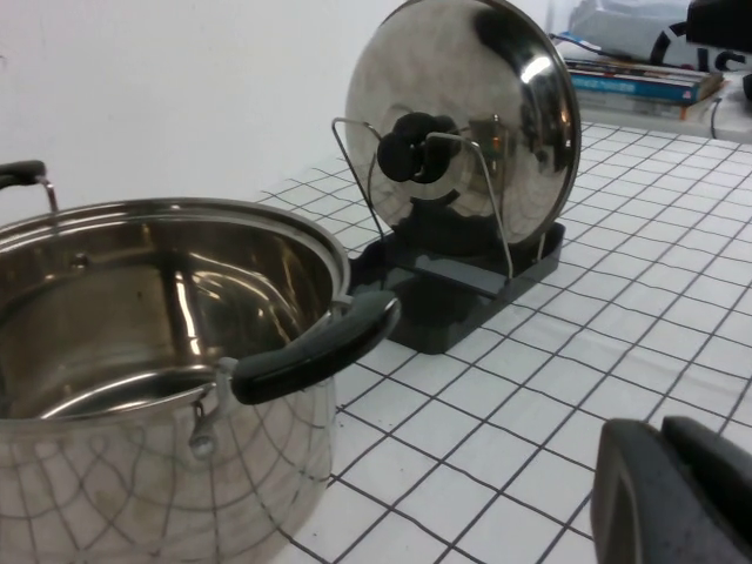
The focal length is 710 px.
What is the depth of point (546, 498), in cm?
39.7
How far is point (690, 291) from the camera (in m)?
0.614
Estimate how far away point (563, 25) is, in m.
1.309
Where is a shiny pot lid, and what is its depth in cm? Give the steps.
Pixel: (468, 69)
Edges: (347, 127), (579, 127)
Apparent size = 579 - 347 = 232 px
Physical size ≈ 18.0 cm
Depth = focal length * physical size / apparent size = 710 * 18.0 / 232 = 55.1 cm
